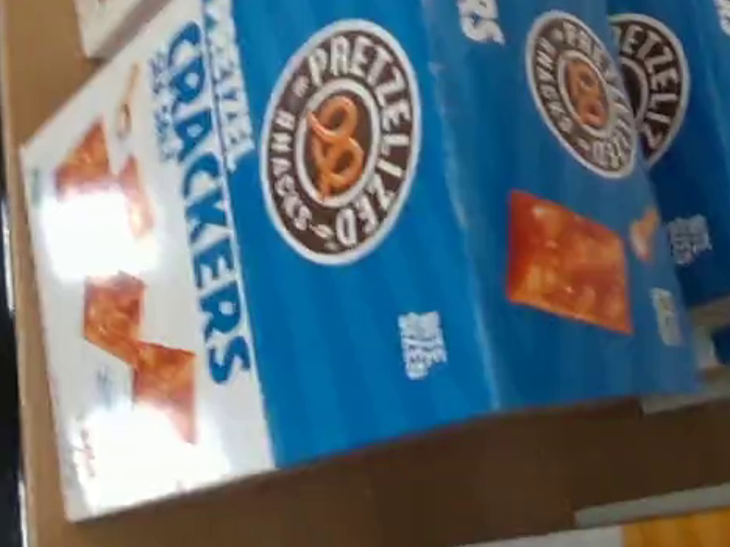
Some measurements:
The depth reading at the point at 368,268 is twenty-one centimetres.
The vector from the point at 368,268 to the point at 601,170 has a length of six centimetres.
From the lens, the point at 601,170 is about twenty-one centimetres away.
